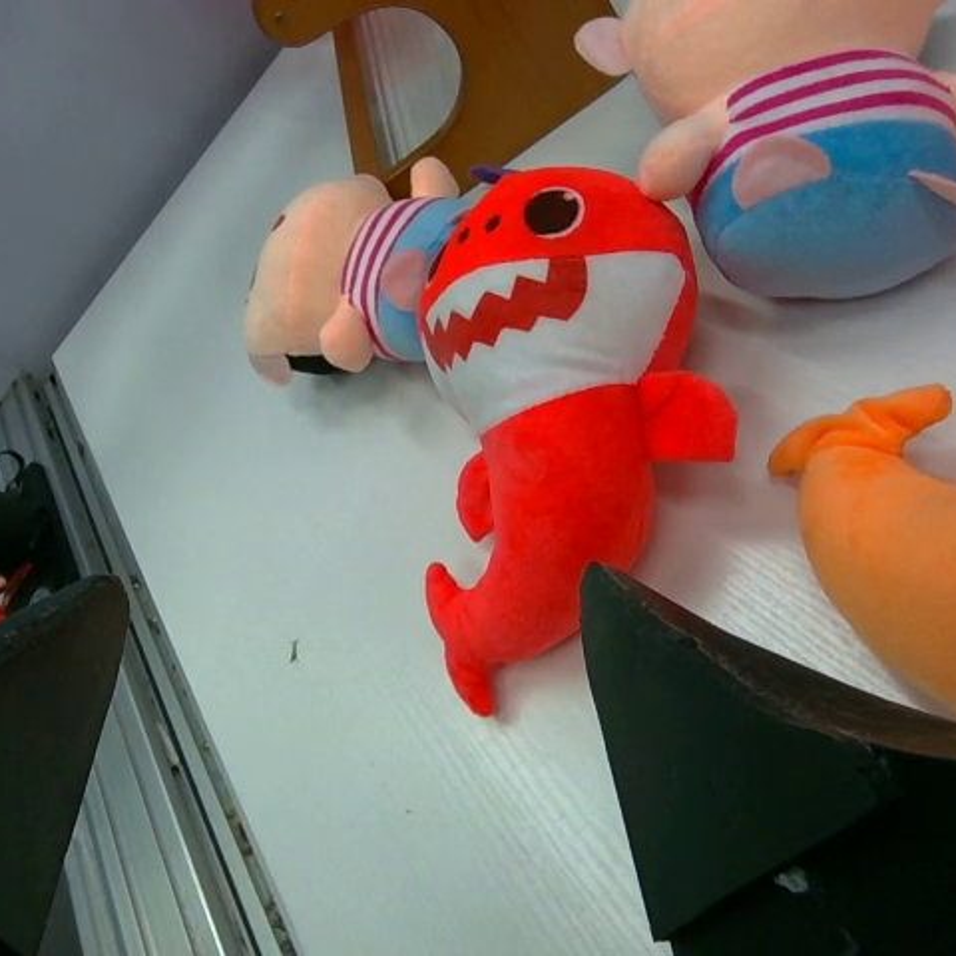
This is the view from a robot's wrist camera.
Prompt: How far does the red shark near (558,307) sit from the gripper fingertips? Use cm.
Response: 17.4 centimeters.

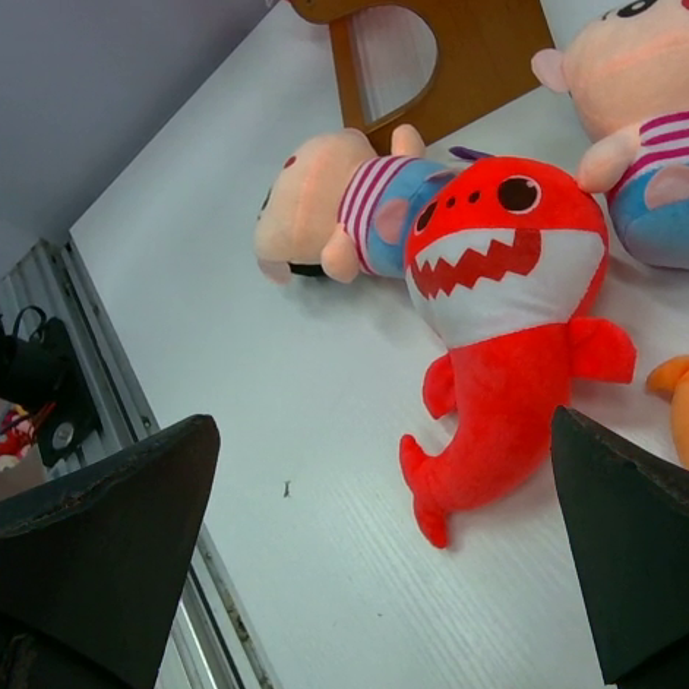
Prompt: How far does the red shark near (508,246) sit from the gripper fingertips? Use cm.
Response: 17.1 centimeters.

